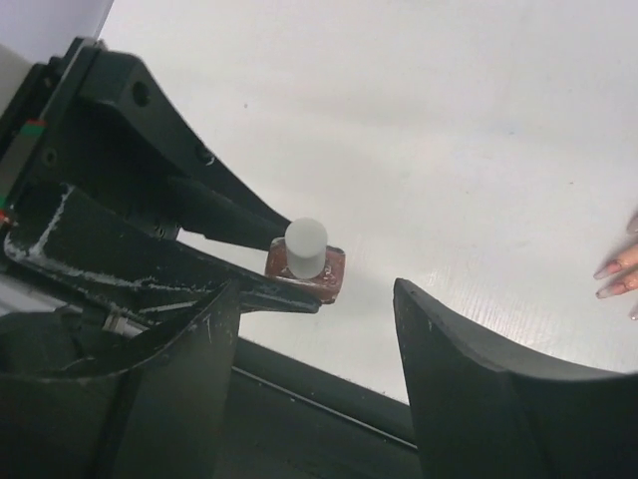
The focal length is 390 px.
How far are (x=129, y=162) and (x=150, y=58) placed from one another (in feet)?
1.682

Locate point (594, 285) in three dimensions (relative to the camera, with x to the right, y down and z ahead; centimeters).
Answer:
(25.7, 3.8, 36.1)

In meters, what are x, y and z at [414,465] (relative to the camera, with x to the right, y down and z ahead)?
(0.090, 0.210, 0.368)

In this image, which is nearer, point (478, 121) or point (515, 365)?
point (515, 365)

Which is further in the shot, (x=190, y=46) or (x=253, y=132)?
(x=190, y=46)

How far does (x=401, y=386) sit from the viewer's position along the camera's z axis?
0.387m

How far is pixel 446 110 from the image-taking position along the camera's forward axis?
43.0 centimetres

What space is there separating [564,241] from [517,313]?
3.29 inches

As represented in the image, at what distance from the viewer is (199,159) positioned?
0.149 meters

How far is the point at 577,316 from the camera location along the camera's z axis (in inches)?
14.15

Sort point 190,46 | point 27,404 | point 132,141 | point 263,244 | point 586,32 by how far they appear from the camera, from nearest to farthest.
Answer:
point 27,404
point 132,141
point 263,244
point 586,32
point 190,46

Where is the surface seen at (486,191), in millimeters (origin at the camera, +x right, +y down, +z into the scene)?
(173, -56, 402)

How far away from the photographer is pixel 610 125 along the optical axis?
1.259 feet

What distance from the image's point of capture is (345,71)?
1.543ft

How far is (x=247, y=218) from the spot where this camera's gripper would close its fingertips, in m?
0.046

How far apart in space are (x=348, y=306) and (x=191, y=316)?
1.050ft

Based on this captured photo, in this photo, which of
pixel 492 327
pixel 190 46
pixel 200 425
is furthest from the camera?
pixel 190 46

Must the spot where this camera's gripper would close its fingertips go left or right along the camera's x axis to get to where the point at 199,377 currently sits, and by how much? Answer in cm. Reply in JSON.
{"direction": "left", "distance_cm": 3.0}

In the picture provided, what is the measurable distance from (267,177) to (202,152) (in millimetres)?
323

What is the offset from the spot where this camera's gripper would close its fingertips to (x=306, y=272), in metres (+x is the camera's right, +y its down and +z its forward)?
(-0.004, -0.006, 0.015)

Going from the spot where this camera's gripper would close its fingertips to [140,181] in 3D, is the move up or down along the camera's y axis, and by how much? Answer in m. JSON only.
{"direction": "up", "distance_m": 0.042}

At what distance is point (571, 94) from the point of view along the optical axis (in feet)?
1.308

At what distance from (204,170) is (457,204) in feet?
1.047

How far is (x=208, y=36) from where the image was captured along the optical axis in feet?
1.760

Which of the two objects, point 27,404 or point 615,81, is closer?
point 27,404

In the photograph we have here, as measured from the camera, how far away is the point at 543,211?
0.384 metres

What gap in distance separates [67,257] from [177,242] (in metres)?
0.040
